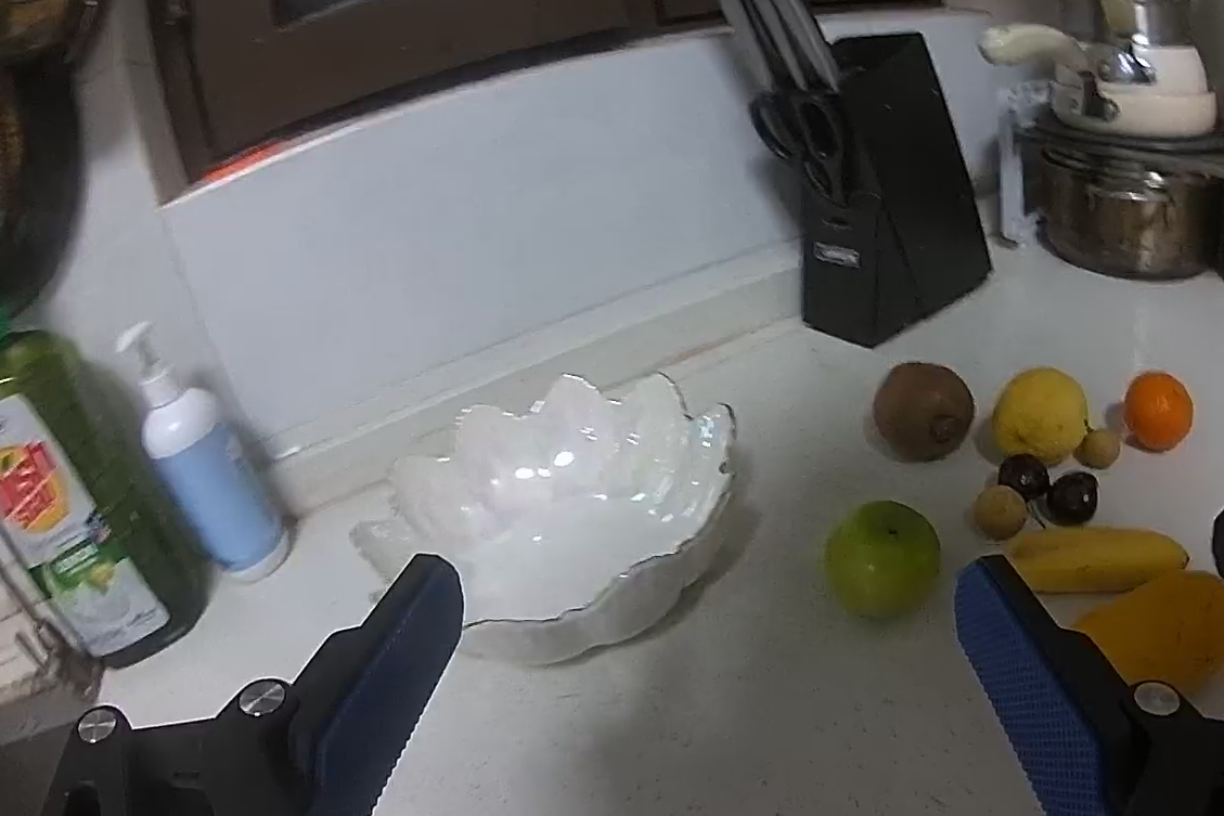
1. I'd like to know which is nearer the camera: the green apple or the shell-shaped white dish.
green apple
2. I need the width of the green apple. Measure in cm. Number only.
5.0
